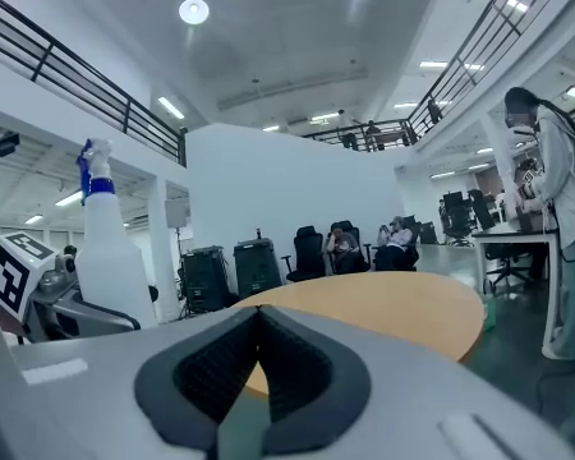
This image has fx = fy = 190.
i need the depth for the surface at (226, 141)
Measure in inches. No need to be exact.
126 in.
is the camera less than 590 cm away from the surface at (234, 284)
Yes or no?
Yes.
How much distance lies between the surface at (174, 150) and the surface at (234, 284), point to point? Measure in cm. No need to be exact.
291 cm.
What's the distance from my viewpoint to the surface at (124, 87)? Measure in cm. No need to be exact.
199 cm.
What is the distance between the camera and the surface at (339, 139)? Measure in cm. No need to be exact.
472 cm.
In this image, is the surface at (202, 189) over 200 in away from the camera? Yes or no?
No.
